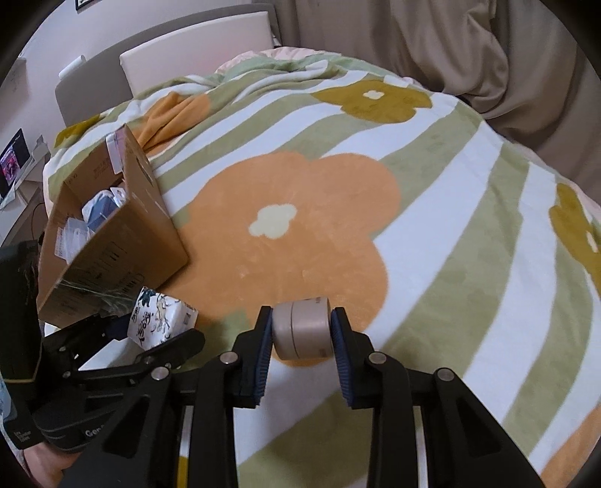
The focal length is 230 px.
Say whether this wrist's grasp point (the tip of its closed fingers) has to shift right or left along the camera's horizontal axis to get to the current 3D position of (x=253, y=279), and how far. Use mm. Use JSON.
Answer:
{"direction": "left", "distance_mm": 43}

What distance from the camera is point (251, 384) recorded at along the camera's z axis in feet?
0.22

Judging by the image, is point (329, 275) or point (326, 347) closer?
point (326, 347)

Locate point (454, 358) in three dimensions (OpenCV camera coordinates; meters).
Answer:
(0.119, 0.078, 0.136)

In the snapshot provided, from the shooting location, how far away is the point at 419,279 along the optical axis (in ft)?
0.58

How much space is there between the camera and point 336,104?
1.280ft

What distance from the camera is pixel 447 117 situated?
0.35 metres

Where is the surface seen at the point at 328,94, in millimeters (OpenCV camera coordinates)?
(65, -372, 432)

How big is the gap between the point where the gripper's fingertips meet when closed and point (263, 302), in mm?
73

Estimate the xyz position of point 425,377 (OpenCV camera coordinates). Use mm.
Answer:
(45, 43, 66)

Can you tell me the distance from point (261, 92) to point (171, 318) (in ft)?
1.75

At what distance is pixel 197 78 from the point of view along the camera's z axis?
1.397 ft

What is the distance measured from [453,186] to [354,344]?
26.9 cm

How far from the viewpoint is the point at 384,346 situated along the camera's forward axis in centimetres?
15.7

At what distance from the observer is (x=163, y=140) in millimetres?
440

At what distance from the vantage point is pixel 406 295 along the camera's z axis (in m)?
0.17

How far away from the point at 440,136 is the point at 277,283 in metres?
0.37

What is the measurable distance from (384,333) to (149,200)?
0.26 m

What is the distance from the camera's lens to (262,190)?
26.3 cm

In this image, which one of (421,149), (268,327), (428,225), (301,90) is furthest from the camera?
(301,90)

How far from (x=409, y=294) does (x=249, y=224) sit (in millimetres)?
168

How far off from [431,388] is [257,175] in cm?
28.6

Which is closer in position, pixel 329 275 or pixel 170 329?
pixel 170 329

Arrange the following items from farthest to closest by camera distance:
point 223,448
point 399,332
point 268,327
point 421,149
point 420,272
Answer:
point 421,149 > point 420,272 > point 399,332 > point 268,327 > point 223,448

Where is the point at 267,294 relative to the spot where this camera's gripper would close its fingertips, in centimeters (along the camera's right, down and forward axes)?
(-2.9, -0.4, 6.8)

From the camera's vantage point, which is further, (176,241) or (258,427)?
(176,241)

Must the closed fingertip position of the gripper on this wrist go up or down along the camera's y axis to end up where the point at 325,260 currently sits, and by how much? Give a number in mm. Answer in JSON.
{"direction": "up", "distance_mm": 33}
